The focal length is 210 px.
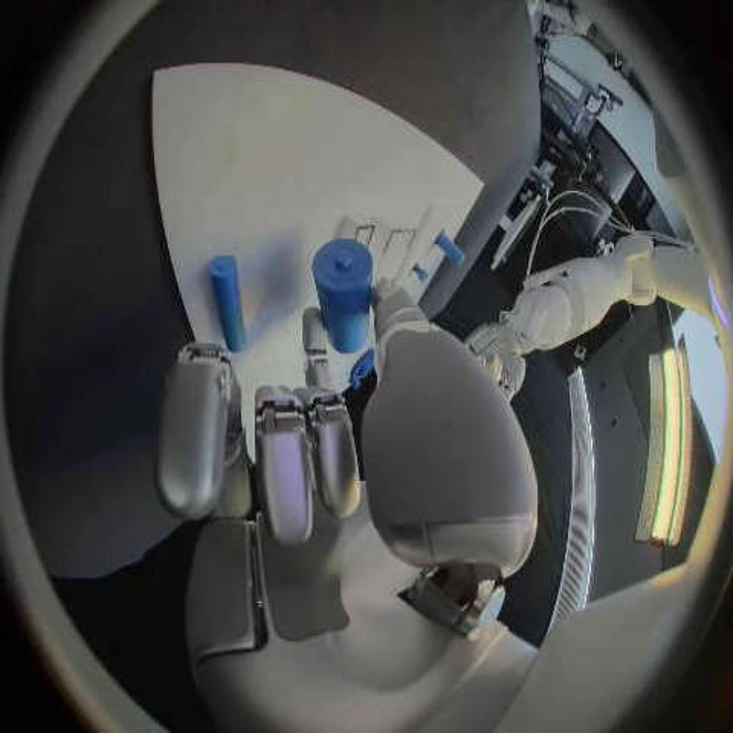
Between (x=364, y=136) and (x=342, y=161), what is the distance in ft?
0.061

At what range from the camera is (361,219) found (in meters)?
0.142

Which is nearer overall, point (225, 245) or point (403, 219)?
point (225, 245)

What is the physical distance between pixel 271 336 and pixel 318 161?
0.363 ft

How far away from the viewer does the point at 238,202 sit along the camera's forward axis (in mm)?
74

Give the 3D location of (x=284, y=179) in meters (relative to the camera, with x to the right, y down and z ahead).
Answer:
(-0.039, -0.076, 0.083)

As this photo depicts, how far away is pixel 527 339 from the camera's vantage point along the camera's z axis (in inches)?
11.79

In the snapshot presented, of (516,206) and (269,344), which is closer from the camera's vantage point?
(269,344)

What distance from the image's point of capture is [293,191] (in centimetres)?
9.1

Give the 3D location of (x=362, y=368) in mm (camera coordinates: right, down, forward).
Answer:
(3, 5, 388)

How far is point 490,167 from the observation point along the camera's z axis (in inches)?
8.82

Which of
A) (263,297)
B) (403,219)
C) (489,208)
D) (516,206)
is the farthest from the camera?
(516,206)

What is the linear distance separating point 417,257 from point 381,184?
13.2 centimetres

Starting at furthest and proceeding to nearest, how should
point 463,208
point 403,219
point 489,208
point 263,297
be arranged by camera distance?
point 489,208, point 463,208, point 403,219, point 263,297

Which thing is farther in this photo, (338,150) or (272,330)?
(272,330)

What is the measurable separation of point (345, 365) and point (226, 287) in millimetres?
261

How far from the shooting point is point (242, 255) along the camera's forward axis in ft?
0.309

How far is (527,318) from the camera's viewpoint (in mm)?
298

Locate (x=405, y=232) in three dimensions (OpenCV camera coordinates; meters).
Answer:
(0.038, -0.092, 0.160)

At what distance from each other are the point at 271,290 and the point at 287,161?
2.70 inches

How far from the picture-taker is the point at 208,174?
5.6 centimetres

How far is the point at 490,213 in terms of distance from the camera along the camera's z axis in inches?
14.91

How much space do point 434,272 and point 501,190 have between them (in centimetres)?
24.5
